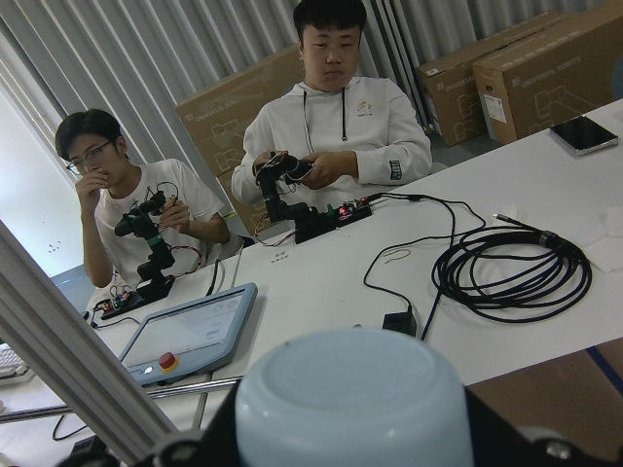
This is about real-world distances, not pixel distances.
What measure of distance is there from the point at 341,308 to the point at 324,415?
725mm

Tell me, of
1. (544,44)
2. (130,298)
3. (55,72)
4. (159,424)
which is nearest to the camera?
(159,424)

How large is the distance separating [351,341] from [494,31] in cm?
344.3

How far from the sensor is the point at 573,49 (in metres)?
2.311

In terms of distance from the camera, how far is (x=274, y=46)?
3004 millimetres

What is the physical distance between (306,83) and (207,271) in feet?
2.104

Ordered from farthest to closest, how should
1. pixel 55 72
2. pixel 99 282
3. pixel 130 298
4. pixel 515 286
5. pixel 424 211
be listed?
1. pixel 55 72
2. pixel 99 282
3. pixel 130 298
4. pixel 424 211
5. pixel 515 286

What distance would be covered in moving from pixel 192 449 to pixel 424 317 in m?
0.648

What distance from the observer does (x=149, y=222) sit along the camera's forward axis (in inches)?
44.85

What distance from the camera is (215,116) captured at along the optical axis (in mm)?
2755

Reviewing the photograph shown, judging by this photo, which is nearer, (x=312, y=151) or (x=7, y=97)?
(x=312, y=151)

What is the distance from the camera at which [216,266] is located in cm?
112.3

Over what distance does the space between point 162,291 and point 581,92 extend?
7.855 feet

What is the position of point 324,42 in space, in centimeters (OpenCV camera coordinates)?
(2.9, -50.1, 118.5)

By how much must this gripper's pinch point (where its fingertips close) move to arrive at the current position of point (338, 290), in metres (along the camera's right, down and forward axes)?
(0.036, 0.052, 0.714)

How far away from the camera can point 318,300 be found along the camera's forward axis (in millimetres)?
872

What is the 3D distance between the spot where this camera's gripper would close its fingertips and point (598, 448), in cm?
35.6

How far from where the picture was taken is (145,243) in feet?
4.714

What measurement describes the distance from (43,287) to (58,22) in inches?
125.98

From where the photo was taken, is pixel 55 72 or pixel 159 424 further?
pixel 55 72

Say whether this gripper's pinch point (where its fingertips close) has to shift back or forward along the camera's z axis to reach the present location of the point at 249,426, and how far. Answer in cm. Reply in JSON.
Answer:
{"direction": "back", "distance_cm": 5.1}

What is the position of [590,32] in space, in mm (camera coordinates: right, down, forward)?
(1408, -1023, 2286)

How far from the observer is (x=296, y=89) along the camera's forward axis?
1435 mm

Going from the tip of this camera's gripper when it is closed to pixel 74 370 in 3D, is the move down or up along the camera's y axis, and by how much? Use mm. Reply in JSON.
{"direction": "down", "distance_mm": 74}

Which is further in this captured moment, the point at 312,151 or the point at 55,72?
the point at 55,72

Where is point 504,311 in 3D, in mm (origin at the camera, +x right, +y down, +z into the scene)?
(278, 114, 659)

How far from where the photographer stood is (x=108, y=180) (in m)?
1.391
